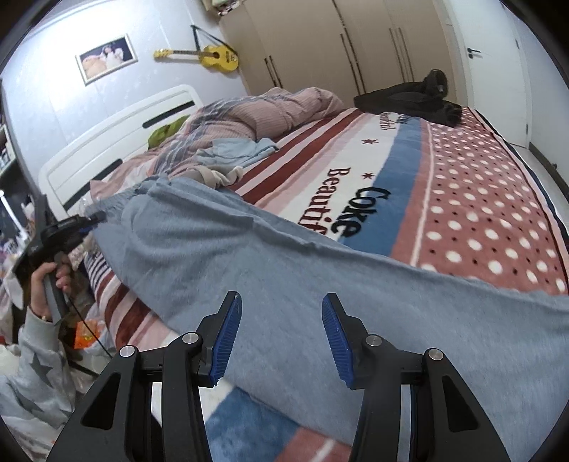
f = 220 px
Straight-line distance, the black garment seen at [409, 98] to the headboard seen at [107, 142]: one hundred seventy-seven centimetres.
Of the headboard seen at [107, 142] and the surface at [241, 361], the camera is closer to the surface at [241, 361].
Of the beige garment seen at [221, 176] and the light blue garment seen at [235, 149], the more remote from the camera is the light blue garment.
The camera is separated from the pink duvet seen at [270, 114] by eighty-five centimetres.
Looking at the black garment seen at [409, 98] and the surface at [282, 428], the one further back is the black garment seen at [409, 98].
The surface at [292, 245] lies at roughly twenty-six centimetres from the camera.
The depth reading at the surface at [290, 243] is twenty-six centimetres.
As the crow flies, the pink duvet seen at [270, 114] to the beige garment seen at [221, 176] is sixty-seven centimetres.
